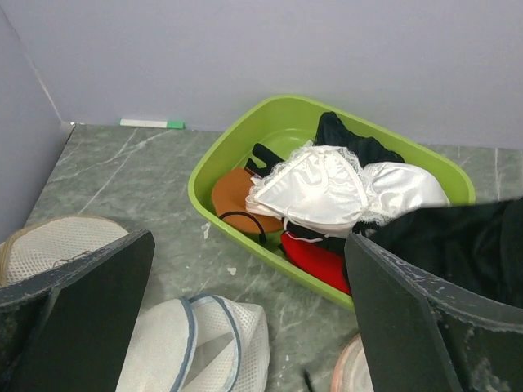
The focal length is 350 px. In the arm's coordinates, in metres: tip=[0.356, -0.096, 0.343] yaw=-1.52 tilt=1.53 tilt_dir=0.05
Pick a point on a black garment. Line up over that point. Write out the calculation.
Black garment: pixel (334, 135)
Spot straight below the gripper: (252, 376)
Offset right in the image ≈ 0.115 m
Offset up in the image ≈ 0.314 m
Image right, in the arm's axes = (cos(yaw), sin(yaw)) = (cos(-1.52), sin(-1.52)) = (0.051, -0.999)
Image up, in the arm's axes = (-sin(yaw), cos(yaw)) = (0.999, 0.051)
Move = offset right × image right + offset up × image up = 0.115 × (0.051, -0.999) + 0.314 × (0.999, 0.051) = (0.320, -0.099) m
Target = tip + move = (0.356, -0.096) + (0.320, -0.099) = (0.676, -0.195) m
Length of the move = √(0.320² + (-0.099)²) = 0.335 m
Already lined up (within 0.02 m)? 0.335 ≥ 0.02, so no
